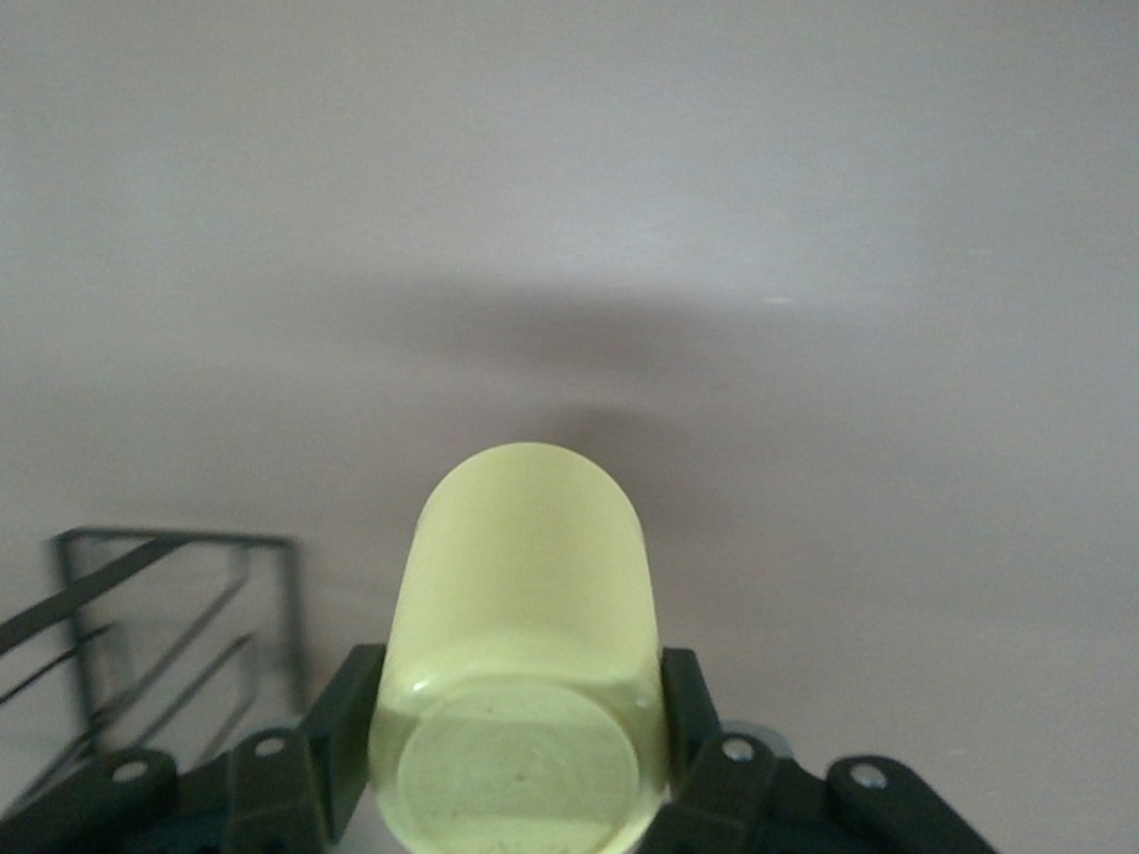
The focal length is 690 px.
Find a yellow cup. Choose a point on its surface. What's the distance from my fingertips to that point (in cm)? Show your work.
Where the fingertips would meet: at (528, 680), depth ≈ 16.4 cm
Yellow cup: at (520, 719), depth ≈ 13.2 cm
Ahead = object depth - fingertip depth = 13.2 - 16.4 = -3.2 cm
Right of the fingertips ≈ 0.1 cm
Down from the fingertips ≈ -0.4 cm
Distance = sqrt(ahead^2 + right^2 + down^2) = sqrt((-3.2)^2 + 0.1^2 + (-0.4)^2) = 3.2 cm
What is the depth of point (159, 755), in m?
0.110
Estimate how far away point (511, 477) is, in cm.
20.0
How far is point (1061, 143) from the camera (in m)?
0.298
